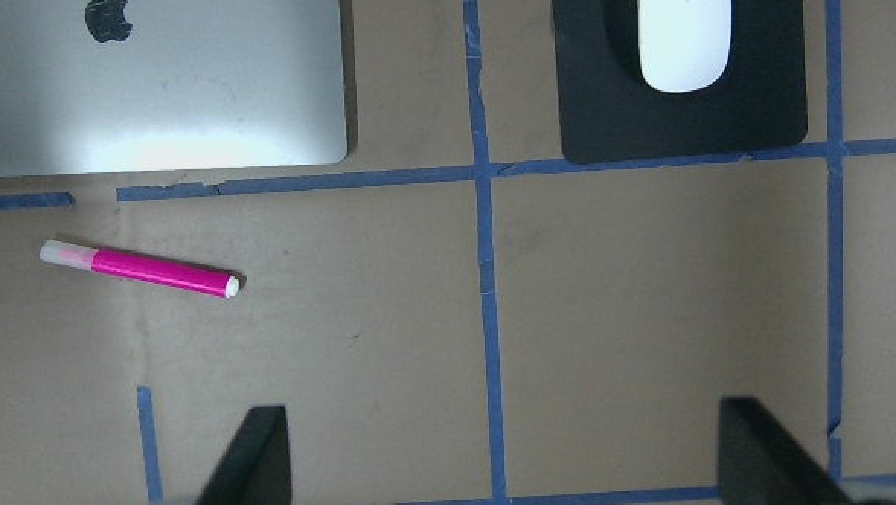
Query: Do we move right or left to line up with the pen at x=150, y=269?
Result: left
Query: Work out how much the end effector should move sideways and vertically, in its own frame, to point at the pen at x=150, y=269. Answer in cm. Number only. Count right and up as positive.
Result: -21.6, -4.5
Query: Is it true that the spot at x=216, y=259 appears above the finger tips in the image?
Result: yes
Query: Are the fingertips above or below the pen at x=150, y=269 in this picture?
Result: below
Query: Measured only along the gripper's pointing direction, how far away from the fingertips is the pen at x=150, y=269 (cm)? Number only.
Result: 32.0
